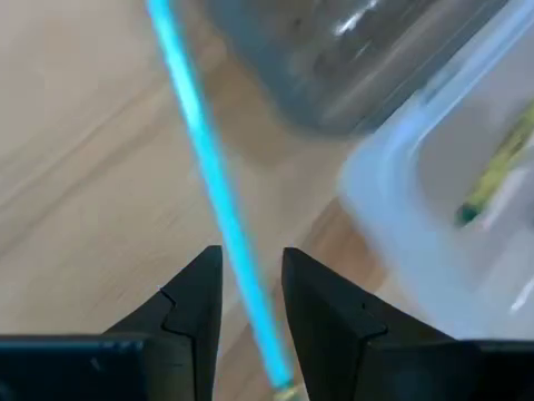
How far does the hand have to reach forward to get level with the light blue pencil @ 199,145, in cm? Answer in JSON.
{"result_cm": 3.2}
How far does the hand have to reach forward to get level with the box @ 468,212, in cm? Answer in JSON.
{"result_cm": 6.7}
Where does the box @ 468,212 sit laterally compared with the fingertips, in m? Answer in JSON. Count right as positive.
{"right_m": 0.109}
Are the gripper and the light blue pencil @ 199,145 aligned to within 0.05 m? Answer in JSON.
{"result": true}
